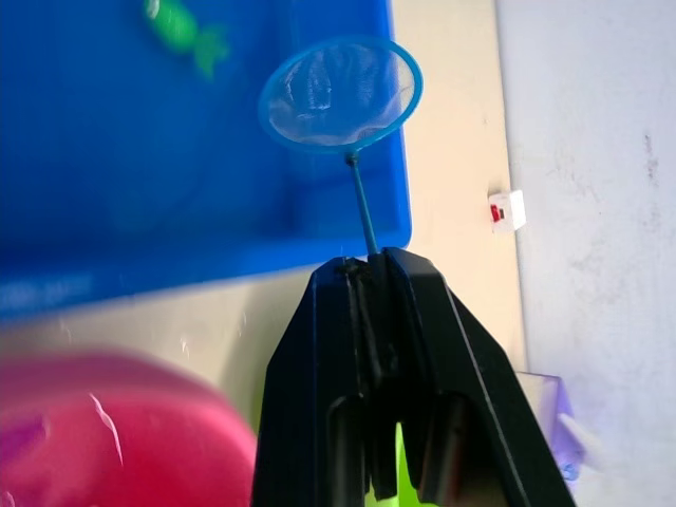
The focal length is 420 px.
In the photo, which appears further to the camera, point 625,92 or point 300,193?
point 625,92

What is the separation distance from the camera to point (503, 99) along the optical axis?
1.970 feet

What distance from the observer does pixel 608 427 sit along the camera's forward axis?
0.599 metres

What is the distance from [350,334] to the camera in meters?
0.063

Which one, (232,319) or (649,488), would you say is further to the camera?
(649,488)

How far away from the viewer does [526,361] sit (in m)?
0.607

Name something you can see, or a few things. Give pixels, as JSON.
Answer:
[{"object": "net", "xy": [340, 93]}]

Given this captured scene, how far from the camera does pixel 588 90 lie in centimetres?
54.4

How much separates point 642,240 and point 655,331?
12.5 centimetres

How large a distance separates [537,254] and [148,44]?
0.584 m

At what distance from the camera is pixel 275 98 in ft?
0.627

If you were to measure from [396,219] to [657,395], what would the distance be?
1.894 ft

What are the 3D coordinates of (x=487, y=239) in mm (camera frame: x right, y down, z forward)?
(186, -13, 516)

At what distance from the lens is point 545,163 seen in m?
0.590

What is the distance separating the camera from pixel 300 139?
0.183 meters

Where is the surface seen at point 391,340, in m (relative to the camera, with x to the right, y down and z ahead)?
(0.009, 0.015, 0.068)

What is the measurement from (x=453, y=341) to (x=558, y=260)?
0.620m

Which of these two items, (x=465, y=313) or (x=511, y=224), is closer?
(x=465, y=313)
